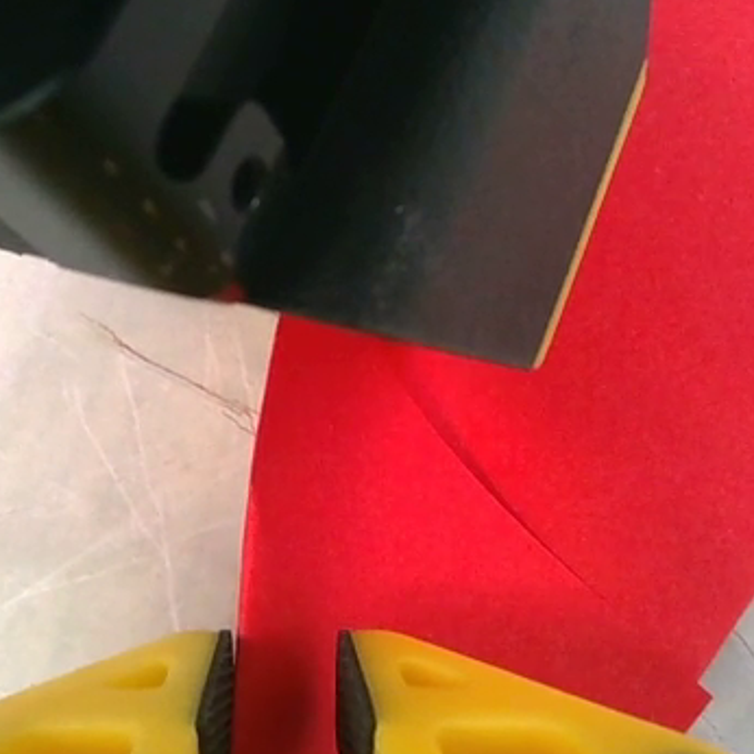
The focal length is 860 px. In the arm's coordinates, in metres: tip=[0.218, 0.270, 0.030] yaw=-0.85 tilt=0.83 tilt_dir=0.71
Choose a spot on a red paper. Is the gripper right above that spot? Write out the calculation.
Red paper: at (572, 521)
Spot straight below the gripper: (284, 674)
Error right in the image ~ 0.039 m
Error up in the image ~ 0.019 m
Image right, in the arm's axes = (cos(yaw), sin(yaw)) = (cos(-0.85), sin(-0.85)) = (0.660, -0.751)
Image up, in the arm's axes = (-sin(yaw), cos(yaw)) = (0.751, 0.660)
Move = error right * image right + error up * image up = 0.039 * (0.660, -0.751) + 0.019 * (0.751, 0.660) = (0.040, -0.017) m
Goal = tip + move = (0.218, 0.270) + (0.040, -0.017) = (0.258, 0.253) m
Length of the move = sqrt(0.040**2 + (-0.017)**2) = 0.043 m
Lined up (within 0.02 m)? 0.043 >= 0.02, so no
